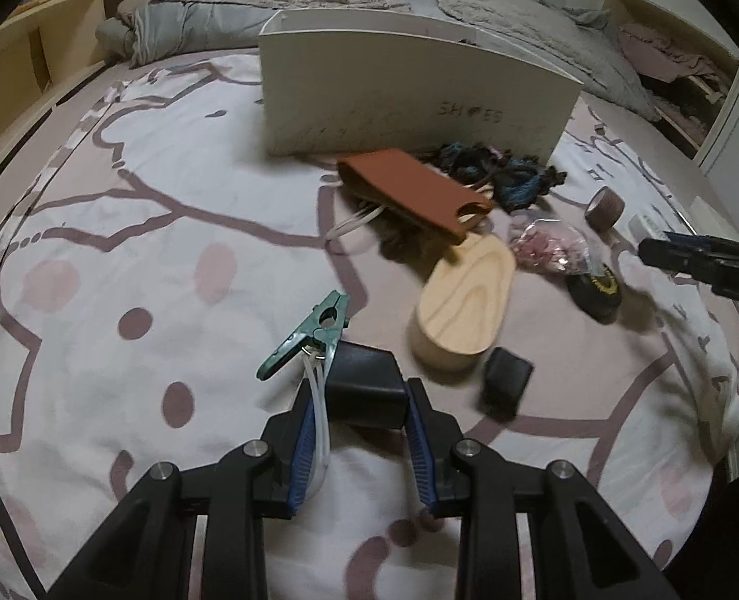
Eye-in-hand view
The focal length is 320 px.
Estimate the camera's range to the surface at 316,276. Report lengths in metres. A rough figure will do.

approximately 0.18 metres

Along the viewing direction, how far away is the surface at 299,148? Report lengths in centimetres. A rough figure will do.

approximately 25 centimetres

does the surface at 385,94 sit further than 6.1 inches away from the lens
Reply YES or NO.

YES

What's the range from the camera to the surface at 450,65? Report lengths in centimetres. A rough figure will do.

approximately 20 centimetres

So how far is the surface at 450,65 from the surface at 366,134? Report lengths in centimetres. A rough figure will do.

approximately 10 centimetres

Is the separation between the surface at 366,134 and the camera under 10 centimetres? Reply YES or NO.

NO

